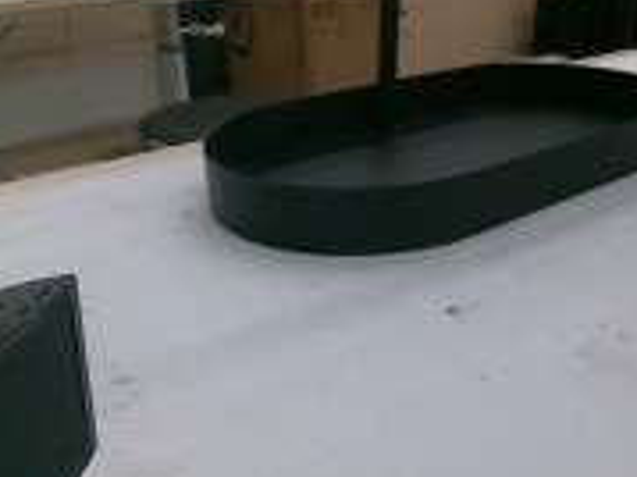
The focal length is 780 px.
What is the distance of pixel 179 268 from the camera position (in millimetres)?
322

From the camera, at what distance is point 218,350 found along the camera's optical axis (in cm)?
26.1

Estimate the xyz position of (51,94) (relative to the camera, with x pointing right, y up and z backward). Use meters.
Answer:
(-0.626, 0.339, -1.895)

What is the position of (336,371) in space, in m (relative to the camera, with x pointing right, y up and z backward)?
(0.006, -0.042, -0.244)

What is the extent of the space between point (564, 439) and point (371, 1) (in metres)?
2.325

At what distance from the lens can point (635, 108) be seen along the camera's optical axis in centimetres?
48.8

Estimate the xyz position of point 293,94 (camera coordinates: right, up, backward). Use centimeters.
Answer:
(-7.2, 45.0, -245.6)

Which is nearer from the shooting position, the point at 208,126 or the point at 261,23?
the point at 208,126

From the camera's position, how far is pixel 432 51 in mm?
3121

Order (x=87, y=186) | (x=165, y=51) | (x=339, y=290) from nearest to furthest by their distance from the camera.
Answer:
1. (x=339, y=290)
2. (x=87, y=186)
3. (x=165, y=51)

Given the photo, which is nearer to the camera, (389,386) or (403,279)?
(389,386)

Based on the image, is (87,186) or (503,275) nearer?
(503,275)

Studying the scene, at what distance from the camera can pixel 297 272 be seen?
12.33 inches

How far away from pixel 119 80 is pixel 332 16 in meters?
0.685

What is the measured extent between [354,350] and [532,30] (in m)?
3.404

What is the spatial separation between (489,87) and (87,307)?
335mm

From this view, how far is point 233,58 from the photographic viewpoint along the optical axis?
105.24 inches

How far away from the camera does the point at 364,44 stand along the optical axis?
2426 mm

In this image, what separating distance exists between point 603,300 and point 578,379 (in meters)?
0.055

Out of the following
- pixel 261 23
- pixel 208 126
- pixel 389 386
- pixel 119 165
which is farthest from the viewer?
pixel 261 23

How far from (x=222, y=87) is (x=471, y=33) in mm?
1117

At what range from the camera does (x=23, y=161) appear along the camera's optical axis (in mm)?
2268

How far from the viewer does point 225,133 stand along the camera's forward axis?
405 mm
